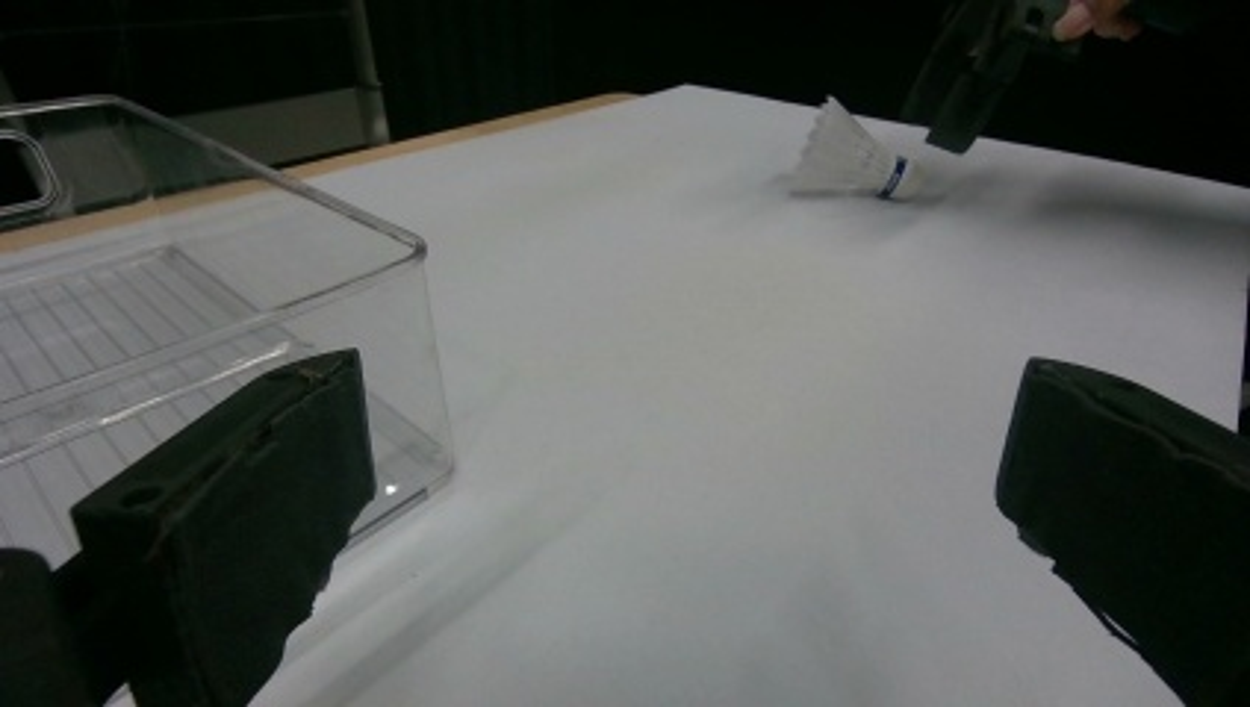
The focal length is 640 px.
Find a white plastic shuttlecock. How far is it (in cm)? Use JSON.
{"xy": [847, 163], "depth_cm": 41.3}
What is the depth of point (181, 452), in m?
0.063
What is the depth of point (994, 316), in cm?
29.6
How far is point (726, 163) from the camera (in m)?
0.474
